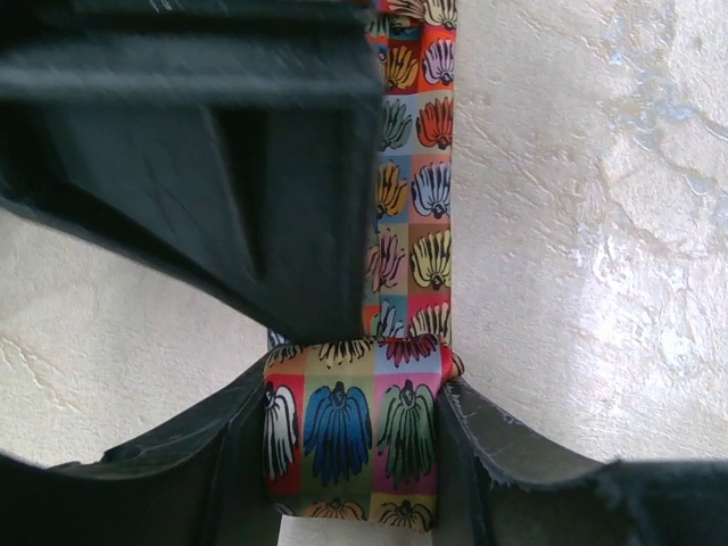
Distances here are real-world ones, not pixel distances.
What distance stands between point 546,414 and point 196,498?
0.392ft

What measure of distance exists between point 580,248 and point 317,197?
106 millimetres

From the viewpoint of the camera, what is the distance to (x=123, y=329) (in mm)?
173

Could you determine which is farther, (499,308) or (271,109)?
(499,308)

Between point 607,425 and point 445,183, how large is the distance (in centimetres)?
9.1

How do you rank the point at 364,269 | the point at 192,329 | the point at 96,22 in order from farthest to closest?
the point at 192,329 → the point at 364,269 → the point at 96,22

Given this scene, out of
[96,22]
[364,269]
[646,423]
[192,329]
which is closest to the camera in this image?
[96,22]

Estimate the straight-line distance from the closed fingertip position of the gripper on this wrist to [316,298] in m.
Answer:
0.042

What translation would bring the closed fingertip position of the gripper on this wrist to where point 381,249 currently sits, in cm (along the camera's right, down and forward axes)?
(0.7, -3.2, 1.1)

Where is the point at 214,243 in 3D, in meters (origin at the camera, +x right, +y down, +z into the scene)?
(-0.030, -0.006, 0.100)

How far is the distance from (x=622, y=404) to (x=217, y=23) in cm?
14.8

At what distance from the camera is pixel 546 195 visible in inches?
6.40

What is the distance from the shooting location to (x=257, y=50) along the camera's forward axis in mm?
70

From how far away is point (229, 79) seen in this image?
6.7cm

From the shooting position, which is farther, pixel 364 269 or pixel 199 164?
pixel 364 269

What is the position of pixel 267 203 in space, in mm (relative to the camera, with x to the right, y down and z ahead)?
(-17, -13, 90)

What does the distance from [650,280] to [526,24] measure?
0.329 feet

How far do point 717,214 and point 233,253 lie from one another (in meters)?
0.152

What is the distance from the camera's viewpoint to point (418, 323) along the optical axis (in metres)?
0.158

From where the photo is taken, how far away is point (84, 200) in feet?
0.303

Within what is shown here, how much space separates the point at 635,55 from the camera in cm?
16.7

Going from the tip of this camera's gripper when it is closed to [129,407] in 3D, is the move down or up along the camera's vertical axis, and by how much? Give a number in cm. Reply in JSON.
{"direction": "down", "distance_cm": 2.1}

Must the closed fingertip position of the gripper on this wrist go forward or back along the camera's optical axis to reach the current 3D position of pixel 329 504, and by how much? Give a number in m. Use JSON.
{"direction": "back", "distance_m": 0.030}

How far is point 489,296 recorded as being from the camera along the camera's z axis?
15.9 centimetres

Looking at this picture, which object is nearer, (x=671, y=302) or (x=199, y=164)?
(x=199, y=164)

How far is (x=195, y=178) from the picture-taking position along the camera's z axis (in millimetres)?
87

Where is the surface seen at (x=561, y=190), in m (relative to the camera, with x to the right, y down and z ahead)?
(0.066, -0.028, 0.162)
